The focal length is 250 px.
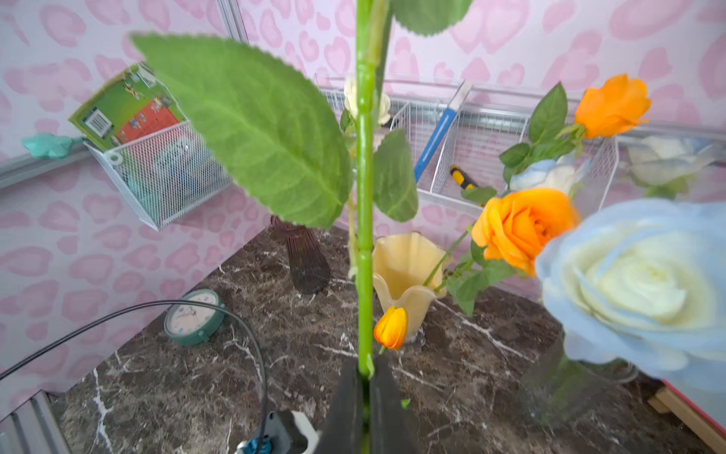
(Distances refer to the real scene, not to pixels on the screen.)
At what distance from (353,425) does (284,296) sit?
0.651m

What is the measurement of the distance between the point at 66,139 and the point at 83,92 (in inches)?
5.11

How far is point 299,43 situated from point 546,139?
23.26 inches

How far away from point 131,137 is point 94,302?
377 mm

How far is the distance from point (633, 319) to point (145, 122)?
73.6 cm

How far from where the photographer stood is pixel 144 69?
0.496 m

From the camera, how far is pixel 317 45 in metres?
0.608

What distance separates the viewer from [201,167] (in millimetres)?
599

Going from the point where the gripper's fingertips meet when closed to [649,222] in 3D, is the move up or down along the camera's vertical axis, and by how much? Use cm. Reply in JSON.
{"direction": "up", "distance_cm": 5.3}

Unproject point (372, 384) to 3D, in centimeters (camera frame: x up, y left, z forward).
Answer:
(-4.5, -0.4, 7.8)

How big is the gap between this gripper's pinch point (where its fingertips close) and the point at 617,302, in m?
0.126

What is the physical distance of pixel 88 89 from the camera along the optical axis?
48.7cm

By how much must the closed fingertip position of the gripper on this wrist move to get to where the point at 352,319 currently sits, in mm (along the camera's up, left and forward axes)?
(-154, 17, 511)

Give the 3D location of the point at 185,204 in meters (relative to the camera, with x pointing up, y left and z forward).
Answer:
(0.051, 0.407, 0.590)

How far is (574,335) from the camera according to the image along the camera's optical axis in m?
0.130

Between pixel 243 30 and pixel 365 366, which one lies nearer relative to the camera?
pixel 365 366

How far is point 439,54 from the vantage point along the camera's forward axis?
47.7cm

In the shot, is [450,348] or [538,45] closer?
[538,45]

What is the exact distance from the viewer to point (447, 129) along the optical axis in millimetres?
394

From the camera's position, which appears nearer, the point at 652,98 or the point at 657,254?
the point at 657,254

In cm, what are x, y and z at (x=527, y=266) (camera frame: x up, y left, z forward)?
(-2.8, -13.0, 19.7)

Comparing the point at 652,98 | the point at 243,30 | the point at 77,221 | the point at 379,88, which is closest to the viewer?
the point at 379,88

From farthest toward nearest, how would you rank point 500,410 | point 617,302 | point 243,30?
1. point 243,30
2. point 500,410
3. point 617,302

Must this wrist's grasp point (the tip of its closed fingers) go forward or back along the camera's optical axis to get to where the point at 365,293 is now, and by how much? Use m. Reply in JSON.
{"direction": "back", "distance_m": 0.018}

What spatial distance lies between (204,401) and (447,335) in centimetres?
51.7

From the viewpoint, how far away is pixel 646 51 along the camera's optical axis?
345 mm

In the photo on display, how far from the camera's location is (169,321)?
0.606 meters
